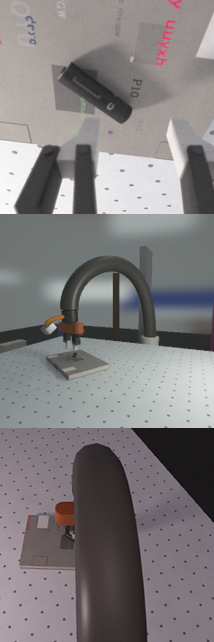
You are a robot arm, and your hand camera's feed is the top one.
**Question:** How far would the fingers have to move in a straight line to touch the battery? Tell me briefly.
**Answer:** 3.1 cm.

